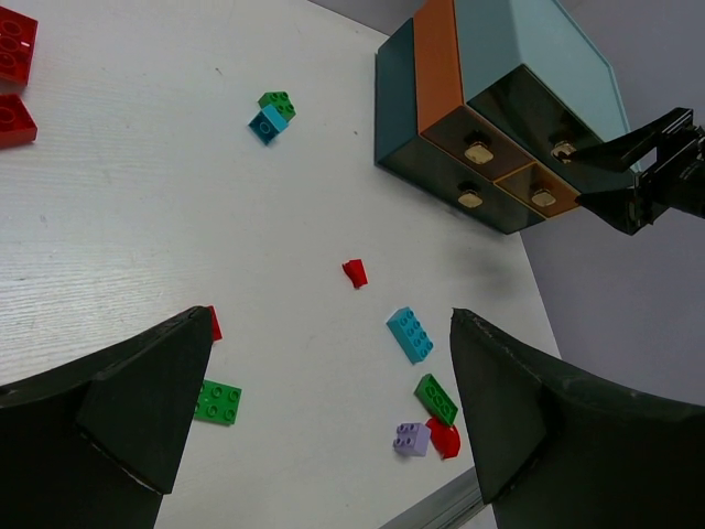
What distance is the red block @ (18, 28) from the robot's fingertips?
Roughly 15.4 inches
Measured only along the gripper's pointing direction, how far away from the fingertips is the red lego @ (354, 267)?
Roughly 9.8 inches
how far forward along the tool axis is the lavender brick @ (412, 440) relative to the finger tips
Roughly 2.9 inches
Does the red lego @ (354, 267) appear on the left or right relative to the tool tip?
Right
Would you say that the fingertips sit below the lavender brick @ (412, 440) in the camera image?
No
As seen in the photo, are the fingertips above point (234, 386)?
Yes
